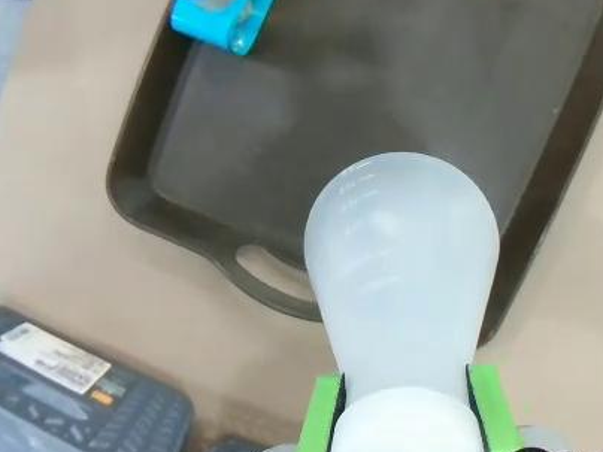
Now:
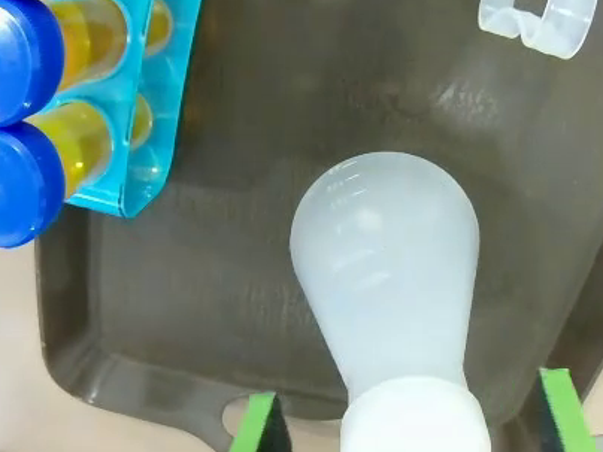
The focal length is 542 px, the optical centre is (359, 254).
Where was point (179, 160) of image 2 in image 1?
[257, 44]
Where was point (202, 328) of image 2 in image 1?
[237, 177]
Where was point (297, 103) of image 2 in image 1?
[343, 21]
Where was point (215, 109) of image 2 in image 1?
[289, 16]
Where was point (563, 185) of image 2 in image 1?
[512, 105]
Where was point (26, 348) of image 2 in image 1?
[81, 186]
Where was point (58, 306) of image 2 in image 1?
[135, 133]
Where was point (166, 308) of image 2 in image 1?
[214, 156]
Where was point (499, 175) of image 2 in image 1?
[468, 90]
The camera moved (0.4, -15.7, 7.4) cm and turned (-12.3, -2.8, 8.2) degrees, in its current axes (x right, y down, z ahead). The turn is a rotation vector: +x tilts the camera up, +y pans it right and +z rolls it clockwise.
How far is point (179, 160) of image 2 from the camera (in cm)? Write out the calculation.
Same point in image 1: (257, 44)
Lens distortion: too large to triangulate
Depth by eye ≈ 23.4 cm
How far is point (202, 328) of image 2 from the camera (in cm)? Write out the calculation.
Same point in image 1: (237, 177)
Lens distortion: too large to triangulate
Depth by eye ≈ 27.5 cm
